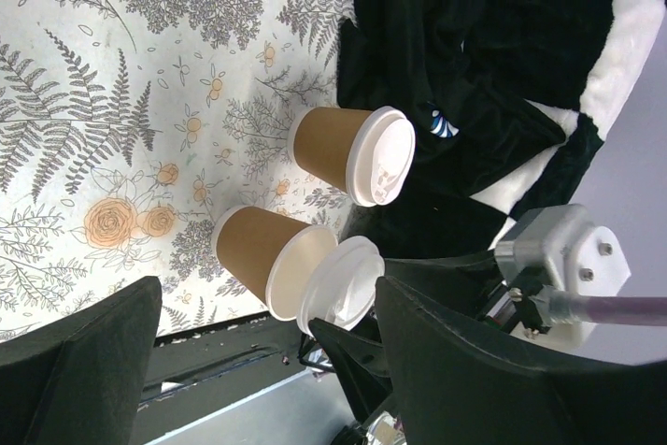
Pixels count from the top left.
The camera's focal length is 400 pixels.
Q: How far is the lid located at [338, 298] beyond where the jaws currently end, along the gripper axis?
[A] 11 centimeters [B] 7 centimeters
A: [B] 7 centimeters
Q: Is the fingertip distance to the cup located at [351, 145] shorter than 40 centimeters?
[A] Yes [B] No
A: [A] Yes
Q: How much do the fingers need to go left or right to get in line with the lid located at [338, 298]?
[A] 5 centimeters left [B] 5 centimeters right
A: [B] 5 centimeters right
